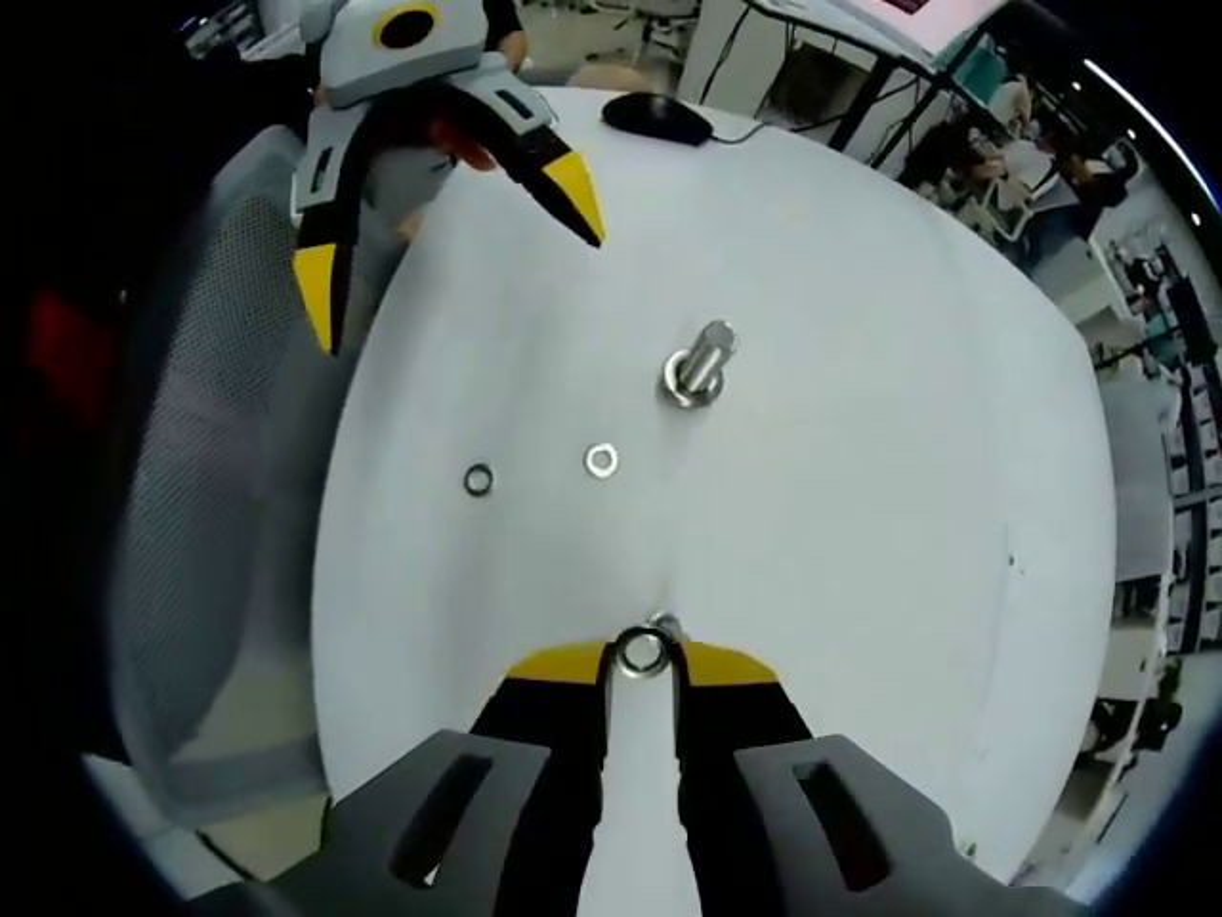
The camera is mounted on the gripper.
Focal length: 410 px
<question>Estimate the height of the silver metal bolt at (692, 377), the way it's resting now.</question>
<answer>around 66 millimeters</answer>
